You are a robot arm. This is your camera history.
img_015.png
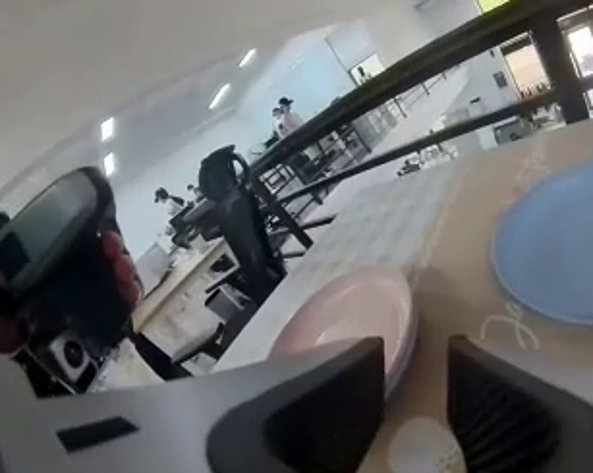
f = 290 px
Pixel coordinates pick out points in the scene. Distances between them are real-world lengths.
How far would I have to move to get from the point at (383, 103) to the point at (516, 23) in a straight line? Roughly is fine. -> 0.42 m
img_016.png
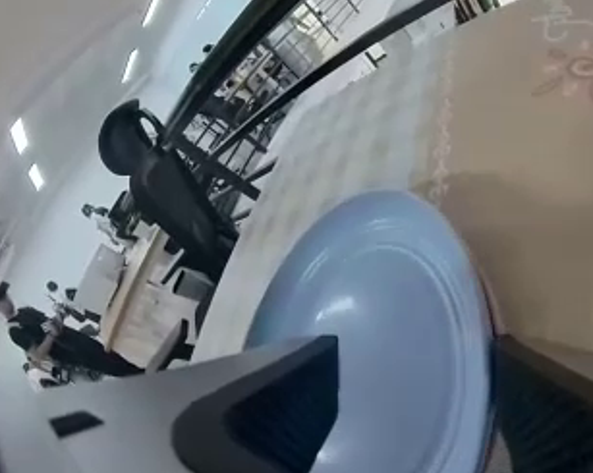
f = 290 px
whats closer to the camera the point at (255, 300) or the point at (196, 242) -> the point at (255, 300)
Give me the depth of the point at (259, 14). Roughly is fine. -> 0.59 m
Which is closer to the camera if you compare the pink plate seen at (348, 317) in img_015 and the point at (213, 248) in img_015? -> the pink plate seen at (348, 317) in img_015
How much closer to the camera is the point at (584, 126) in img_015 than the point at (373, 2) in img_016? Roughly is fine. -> 4.53 m
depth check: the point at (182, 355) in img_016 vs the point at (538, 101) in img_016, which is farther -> the point at (182, 355) in img_016
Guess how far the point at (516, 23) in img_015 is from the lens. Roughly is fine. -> 0.38 m
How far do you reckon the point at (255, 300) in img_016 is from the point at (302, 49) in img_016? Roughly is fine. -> 4.85 m
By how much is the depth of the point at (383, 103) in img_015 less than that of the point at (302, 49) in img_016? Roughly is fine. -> 3.47 m
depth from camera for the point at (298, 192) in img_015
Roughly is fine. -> 1.38 m
